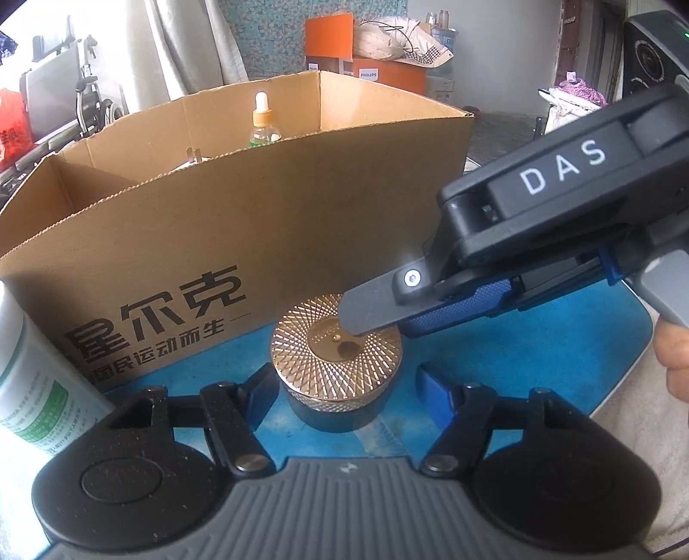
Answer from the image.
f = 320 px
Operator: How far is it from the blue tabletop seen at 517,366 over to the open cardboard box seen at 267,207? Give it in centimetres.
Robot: approx 18.2 centimetres
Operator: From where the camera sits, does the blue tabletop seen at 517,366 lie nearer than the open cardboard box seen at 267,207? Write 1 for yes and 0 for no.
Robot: 0
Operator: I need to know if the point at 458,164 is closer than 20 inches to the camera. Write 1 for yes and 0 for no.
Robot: 1
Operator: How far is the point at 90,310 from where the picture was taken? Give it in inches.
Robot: 5.1 inches or so.
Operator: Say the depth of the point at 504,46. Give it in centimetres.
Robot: That's 201.8 centimetres.
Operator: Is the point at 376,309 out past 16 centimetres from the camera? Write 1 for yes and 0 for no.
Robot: 0
